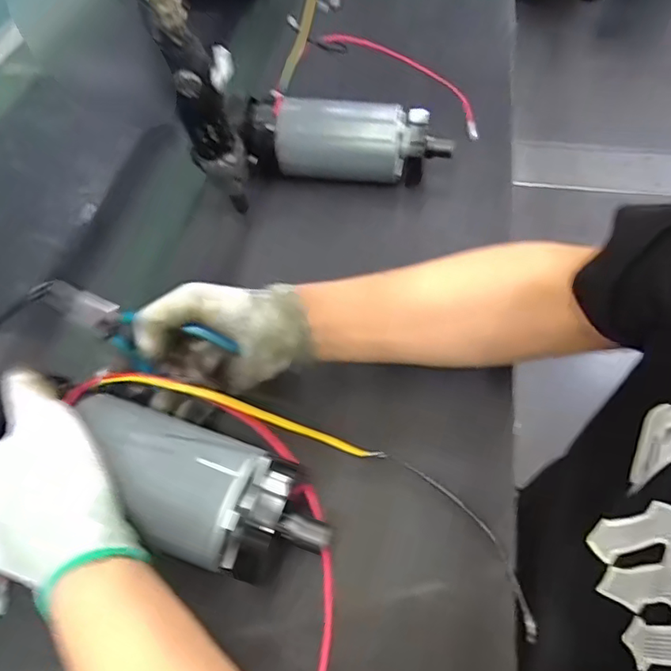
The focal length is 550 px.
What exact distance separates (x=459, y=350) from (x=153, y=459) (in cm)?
22.8

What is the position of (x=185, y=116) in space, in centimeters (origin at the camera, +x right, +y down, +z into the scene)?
(-11.8, -17.3, 43.9)

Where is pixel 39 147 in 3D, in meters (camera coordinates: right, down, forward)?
(-0.378, -0.240, 0.719)

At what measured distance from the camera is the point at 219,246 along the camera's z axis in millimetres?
642

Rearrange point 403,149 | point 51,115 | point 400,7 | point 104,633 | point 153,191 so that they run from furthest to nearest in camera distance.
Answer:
point 400,7, point 51,115, point 153,191, point 403,149, point 104,633

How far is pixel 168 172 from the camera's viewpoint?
60.8cm

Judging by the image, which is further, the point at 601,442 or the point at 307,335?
the point at 307,335

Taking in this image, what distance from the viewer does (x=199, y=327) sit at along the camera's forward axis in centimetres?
40.0

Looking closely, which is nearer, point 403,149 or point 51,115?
point 403,149

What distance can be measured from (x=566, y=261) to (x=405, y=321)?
12.3cm

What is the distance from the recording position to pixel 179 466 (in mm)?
354

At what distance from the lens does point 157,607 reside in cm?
27.8

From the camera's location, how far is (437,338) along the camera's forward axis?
413 mm

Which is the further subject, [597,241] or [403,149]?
[597,241]

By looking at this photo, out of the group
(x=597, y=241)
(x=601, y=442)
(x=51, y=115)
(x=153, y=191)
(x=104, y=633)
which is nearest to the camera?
(x=104, y=633)

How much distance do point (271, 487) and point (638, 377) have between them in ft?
0.783

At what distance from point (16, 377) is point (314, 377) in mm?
209

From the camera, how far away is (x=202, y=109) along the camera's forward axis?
0.432 m

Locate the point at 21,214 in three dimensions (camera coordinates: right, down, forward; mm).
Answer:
(-368, -142, 664)

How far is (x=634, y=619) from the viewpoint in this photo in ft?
0.871

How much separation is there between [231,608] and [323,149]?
438mm

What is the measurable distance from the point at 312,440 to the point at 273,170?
327mm

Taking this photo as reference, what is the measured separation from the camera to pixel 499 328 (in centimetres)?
40.0
